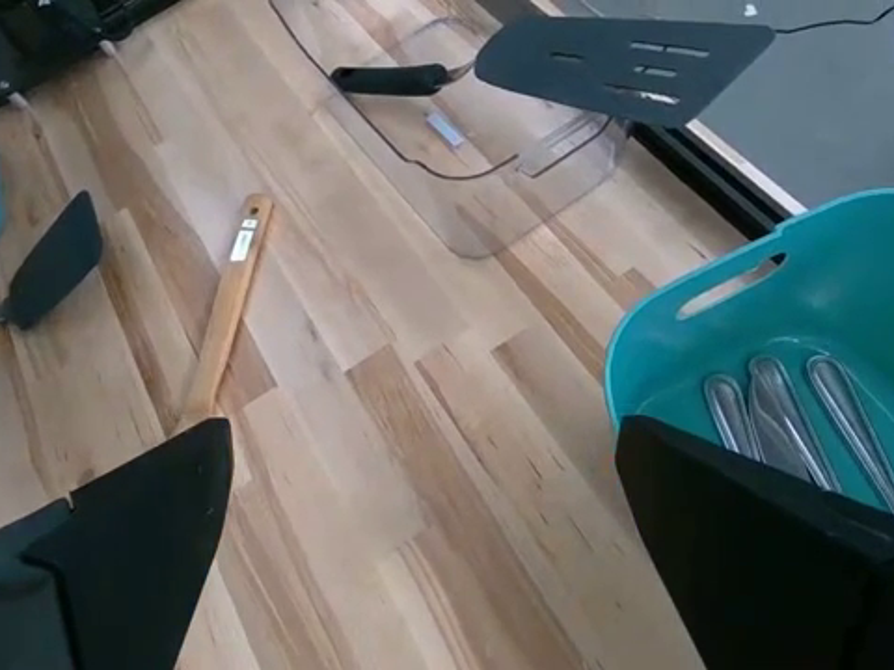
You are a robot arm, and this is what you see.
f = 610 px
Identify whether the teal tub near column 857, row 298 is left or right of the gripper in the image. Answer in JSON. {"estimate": "right"}
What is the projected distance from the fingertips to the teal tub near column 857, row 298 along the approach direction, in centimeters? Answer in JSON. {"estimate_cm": 21.4}
